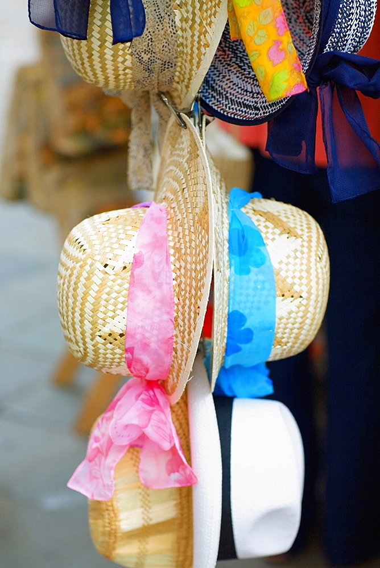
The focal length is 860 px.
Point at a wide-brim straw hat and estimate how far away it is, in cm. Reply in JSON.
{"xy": [115, 256], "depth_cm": 93.5}
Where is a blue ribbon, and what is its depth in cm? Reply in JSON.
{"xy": [247, 307], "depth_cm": 95.0}
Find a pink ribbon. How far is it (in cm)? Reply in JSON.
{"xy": [147, 372], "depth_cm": 95.9}
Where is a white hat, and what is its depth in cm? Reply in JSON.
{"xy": [248, 476], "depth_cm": 99.3}
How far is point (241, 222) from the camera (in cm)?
97.8
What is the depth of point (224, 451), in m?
0.995
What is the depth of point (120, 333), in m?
0.934
